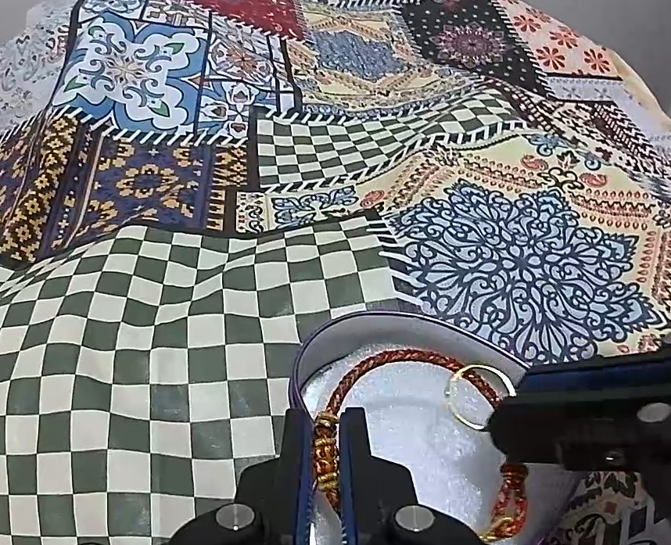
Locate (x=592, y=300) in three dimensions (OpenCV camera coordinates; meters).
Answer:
(0.118, 0.011, 0.199)

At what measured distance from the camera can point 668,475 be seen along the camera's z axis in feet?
0.21

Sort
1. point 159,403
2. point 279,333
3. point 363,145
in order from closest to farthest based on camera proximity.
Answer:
point 159,403, point 279,333, point 363,145

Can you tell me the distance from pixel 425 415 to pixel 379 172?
18.6 centimetres

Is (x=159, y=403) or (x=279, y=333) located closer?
(x=159, y=403)

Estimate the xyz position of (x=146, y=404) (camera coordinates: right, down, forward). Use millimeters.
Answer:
(-67, 46, 157)

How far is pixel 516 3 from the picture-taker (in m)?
0.59

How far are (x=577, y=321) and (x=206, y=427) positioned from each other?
160mm

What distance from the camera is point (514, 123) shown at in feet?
1.00

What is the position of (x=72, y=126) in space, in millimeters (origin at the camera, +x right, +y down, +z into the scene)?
(-177, -102, 280)

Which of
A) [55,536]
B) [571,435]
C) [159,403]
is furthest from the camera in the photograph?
[159,403]

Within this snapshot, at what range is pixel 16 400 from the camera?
0.14 m

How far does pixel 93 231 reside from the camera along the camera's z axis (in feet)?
0.81

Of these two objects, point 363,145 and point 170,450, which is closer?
point 170,450

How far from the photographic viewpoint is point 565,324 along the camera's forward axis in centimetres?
19.2

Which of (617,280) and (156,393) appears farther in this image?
(617,280)

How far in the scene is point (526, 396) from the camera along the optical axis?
111mm

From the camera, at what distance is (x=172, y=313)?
0.624ft

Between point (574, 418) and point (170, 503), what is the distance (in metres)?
0.12

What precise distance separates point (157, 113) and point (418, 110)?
0.685ft

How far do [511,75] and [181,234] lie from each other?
1.470ft

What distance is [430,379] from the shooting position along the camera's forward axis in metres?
0.15

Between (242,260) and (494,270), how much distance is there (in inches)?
4.52
